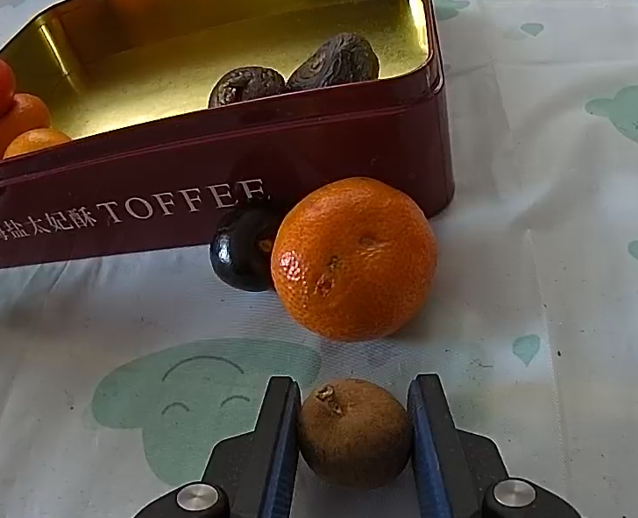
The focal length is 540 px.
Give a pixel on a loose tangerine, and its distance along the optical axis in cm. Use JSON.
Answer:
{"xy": [353, 257], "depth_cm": 12.3}

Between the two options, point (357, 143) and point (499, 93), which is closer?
point (357, 143)

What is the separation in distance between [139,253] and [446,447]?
0.452 feet

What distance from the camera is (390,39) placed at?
0.807 feet

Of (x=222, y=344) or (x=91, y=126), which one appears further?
(x=91, y=126)

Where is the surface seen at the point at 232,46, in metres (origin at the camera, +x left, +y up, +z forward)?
(0.049, 0.117, 0.279)

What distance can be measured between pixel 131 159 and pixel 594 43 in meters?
0.203

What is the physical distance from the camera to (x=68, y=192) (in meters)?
0.168

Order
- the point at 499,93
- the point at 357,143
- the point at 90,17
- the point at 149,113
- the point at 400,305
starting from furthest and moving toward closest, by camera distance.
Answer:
the point at 90,17 > the point at 149,113 > the point at 499,93 > the point at 357,143 > the point at 400,305

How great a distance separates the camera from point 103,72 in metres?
0.305

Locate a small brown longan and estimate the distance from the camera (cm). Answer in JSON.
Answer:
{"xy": [353, 433], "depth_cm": 9.9}

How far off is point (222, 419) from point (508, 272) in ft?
0.290

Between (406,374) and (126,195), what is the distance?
0.104 meters

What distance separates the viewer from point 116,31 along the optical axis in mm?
302

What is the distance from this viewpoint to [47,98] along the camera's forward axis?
298 mm

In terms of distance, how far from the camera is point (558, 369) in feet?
0.403

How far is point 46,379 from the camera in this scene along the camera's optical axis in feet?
0.525

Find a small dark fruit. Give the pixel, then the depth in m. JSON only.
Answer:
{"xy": [244, 246], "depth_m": 0.151}

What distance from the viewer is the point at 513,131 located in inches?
7.17

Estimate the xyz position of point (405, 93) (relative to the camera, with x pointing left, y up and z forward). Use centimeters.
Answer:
(-2.2, 4.3, 13.5)
